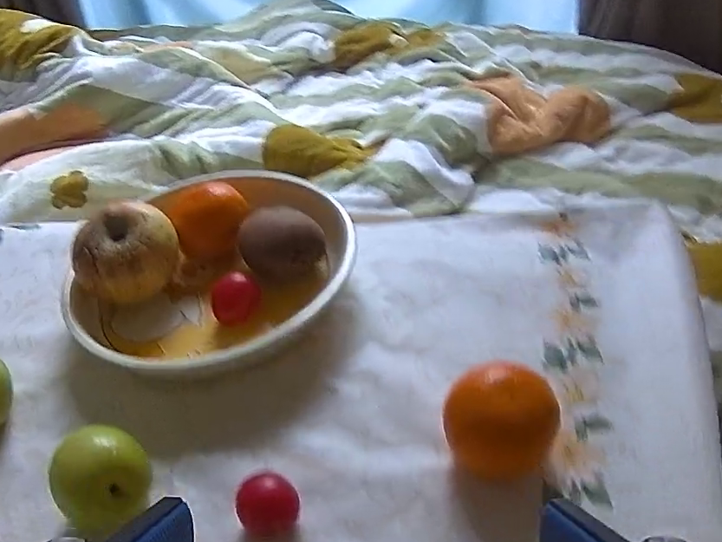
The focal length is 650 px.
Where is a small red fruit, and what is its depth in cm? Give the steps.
Location: (268, 505)
Endpoints: (260, 472), (275, 538)
Size in the image = sqrt((275 - 260)^2 + (538 - 472)^2) = 68 px
True size: about 3.2 cm
Depth = focal length * true size / size in the image = 650 * 3.2 / 68 = 30.6 cm
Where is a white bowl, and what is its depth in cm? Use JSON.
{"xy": [341, 238], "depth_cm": 40.5}
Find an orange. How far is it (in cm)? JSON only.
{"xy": [502, 418], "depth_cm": 28.6}
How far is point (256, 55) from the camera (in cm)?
108.7
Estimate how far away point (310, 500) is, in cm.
31.1
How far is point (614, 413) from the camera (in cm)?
32.9
